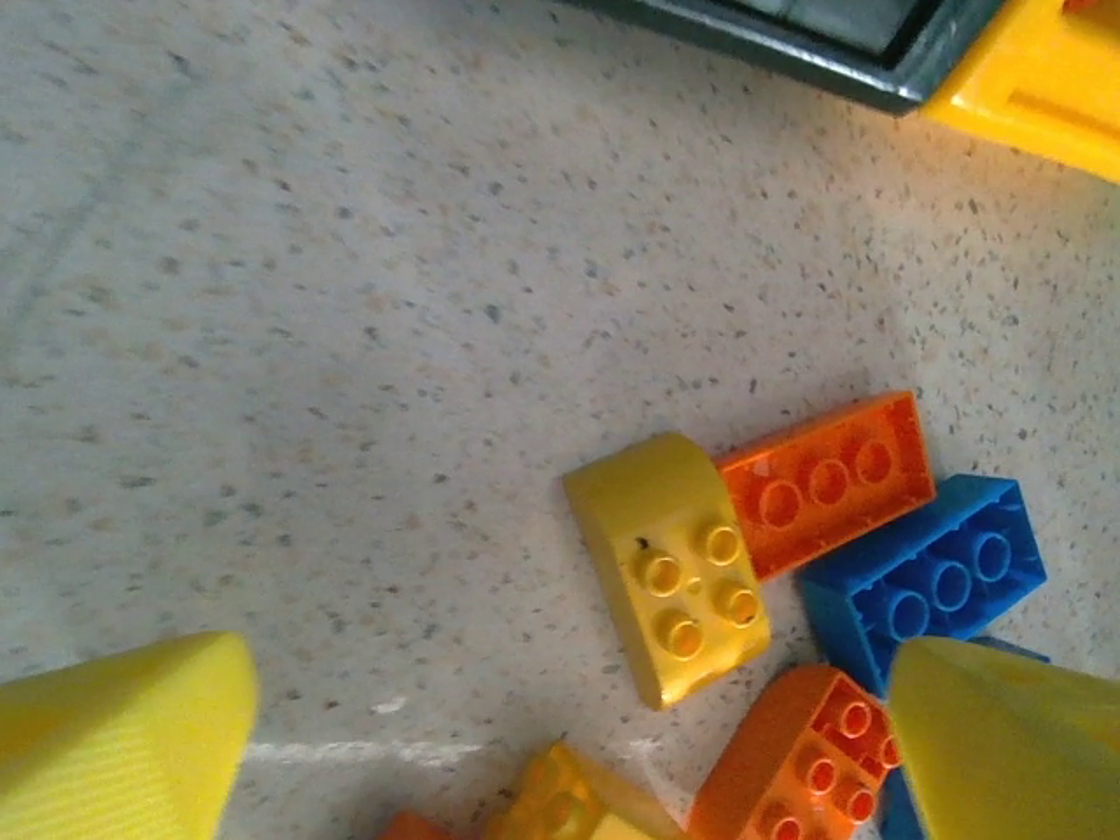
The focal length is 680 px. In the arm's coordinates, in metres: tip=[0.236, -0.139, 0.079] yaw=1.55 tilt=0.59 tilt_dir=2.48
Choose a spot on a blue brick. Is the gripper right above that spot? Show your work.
Blue brick: pixel (942, 569)
Going straight down, the gripper lands at: (459, 565)
Gap right in the picture ≈ 0.122 m
Gap up in the picture ≈ -0.005 m
Picture right, in the arm's axes = (cos(yaw), sin(yaw)) = (cos(1.55), sin(1.55)) = (0.021, 1.000)
Picture up, in the arm's axes = (-sin(yaw), cos(yaw)) = (-1.000, 0.021)
Move = gap right · picture right + gap up · picture up = 0.122 · (0.021, 1.000) + (-0.005) · (-1.000, 0.021) = (0.008, 0.122) m
Goal = tip + move = (0.236, -0.139) + (0.008, 0.122) = (0.244, -0.017) m
Distance to move = √(0.008² + 0.122²) = 0.122 m
Lined up (within 0.02 m)? 0.122 ≥ 0.02, so no
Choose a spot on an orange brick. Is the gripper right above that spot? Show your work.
Orange brick: pixel (842, 473)
Going straight down, the gripper lands at: (459, 565)
Gap right in the picture ≈ 0.098 m
Gap up in the picture ≈ 0.019 m
Picture right, in the arm's axes = (cos(yaw), sin(yaw)) = (cos(1.55), sin(1.55)) = (0.021, 1.000)
Picture up, in the arm's axes = (-sin(yaw), cos(yaw)) = (-1.000, 0.021)
Move = gap right · picture right + gap up · picture up = 0.098 · (0.021, 1.000) + 0.019 · (-1.000, 0.021) = (-0.017, 0.098) m
Goal = tip + move = (0.236, -0.139) + (-0.017, 0.098) = (0.219, -0.041) m
Distance to move = √((-0.017)² + 0.098²) = 0.099 m
Lined up (within 0.02 m)? 0.099 ≥ 0.02, so no
